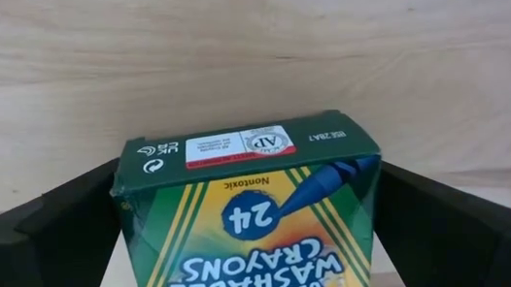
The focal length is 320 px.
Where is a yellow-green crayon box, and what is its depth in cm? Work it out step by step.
Position in the image: (245, 200)
Edges: (115, 199), (373, 199)
Apparent span = 373 - 115 = 258 px
Real span ~ 7.0 cm
Distance = focal length * real span / apparent span = 320 * 7.0 / 258 = 8.7 cm
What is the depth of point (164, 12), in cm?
9.4
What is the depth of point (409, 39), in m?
0.101
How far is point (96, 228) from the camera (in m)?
0.082
